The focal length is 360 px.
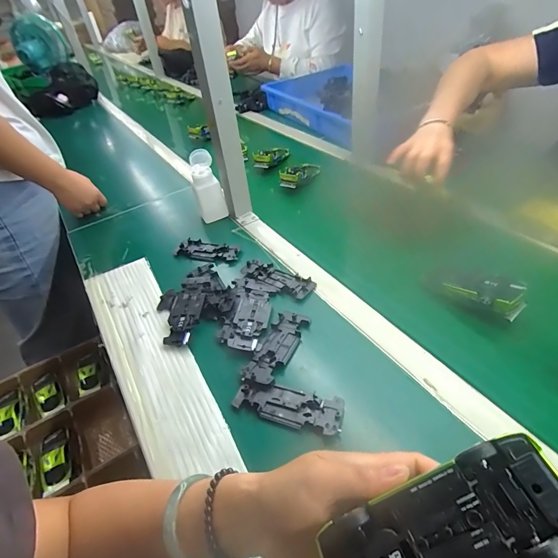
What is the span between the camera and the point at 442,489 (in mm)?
188

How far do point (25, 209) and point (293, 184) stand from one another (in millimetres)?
562

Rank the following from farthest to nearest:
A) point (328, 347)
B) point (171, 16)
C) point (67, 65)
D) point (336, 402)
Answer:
point (171, 16) → point (67, 65) → point (328, 347) → point (336, 402)

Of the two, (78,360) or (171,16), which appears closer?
(78,360)

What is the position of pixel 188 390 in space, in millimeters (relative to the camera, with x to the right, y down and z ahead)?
(-111, 137, 439)

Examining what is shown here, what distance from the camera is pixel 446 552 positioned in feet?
0.581

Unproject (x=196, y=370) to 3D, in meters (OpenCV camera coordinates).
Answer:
(-0.106, 0.119, 0.460)

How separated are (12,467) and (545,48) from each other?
3.364 feet

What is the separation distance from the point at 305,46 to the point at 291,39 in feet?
0.215

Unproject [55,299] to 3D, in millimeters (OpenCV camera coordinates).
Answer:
(-585, 54, 932)

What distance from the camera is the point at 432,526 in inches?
7.23

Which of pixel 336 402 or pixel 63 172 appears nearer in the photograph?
pixel 336 402

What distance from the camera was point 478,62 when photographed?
683 millimetres

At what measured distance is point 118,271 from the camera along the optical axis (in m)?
0.642

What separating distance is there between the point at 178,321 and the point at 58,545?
0.274 metres

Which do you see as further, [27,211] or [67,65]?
[67,65]

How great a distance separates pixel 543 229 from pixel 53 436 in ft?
3.030

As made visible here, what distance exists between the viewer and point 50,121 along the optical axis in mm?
1545

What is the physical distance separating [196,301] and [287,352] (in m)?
0.163

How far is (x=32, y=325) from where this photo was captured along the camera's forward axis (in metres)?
0.855

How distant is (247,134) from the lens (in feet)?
4.443

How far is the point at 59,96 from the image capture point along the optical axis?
1.487 metres

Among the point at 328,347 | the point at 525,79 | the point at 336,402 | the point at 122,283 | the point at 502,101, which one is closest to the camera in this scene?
the point at 336,402
